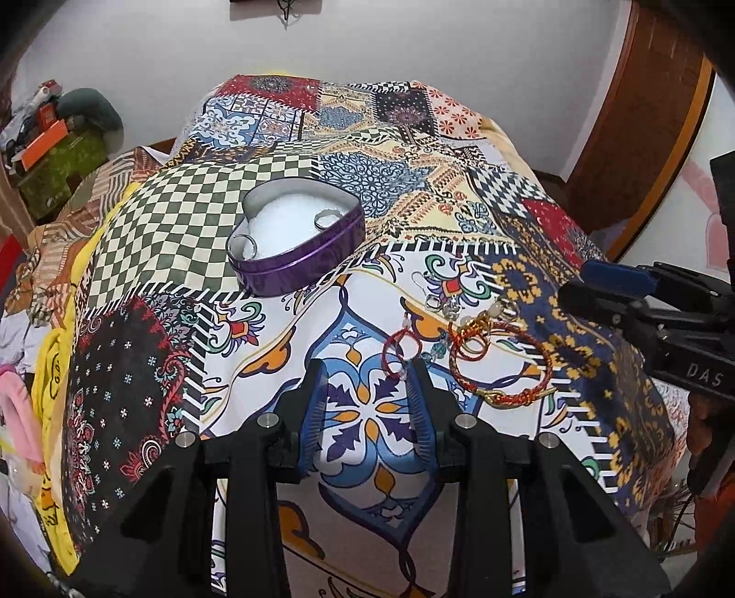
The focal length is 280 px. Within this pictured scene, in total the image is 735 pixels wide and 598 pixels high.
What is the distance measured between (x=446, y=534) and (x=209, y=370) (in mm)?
149

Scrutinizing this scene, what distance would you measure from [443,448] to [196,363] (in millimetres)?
143

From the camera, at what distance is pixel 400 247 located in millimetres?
189

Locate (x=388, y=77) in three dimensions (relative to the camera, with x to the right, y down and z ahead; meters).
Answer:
(0.102, -1.094, 1.096)

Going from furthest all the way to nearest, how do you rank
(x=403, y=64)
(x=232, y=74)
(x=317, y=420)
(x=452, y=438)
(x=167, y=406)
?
(x=403, y=64) → (x=232, y=74) → (x=167, y=406) → (x=317, y=420) → (x=452, y=438)

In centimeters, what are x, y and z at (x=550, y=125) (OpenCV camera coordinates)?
(124.2, -116.3, 136.4)

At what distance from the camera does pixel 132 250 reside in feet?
0.610

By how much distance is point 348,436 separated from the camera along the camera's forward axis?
103 millimetres

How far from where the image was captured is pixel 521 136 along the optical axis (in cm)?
145.5

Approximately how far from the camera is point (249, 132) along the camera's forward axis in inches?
16.34

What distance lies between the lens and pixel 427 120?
565 mm

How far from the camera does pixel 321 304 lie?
16.3 cm

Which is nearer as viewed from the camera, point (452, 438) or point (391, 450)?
point (452, 438)

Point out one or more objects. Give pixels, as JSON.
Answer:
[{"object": "red-gold bracelet", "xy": [500, 363]}, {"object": "red hoop", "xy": [401, 352]}, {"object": "purple heart-shaped tin", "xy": [298, 244]}]

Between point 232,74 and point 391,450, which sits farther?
point 232,74

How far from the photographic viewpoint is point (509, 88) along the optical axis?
45.50 inches

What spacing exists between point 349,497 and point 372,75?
1.527 m

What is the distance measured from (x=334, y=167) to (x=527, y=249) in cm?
21.4
